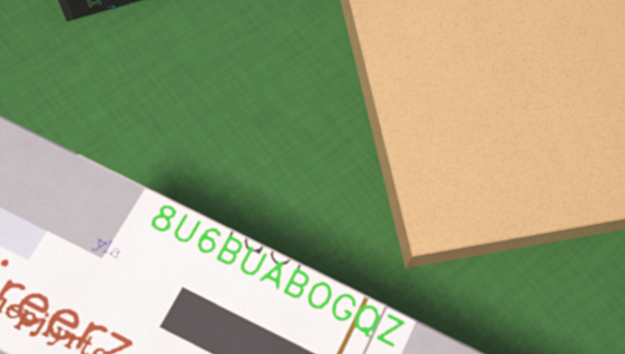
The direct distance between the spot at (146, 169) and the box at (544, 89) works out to 0.220 m.
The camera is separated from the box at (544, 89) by 0.456 m.
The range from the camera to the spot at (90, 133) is 0.457 m.
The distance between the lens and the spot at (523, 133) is 0.445 m.
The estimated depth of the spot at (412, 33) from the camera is 0.464 m.
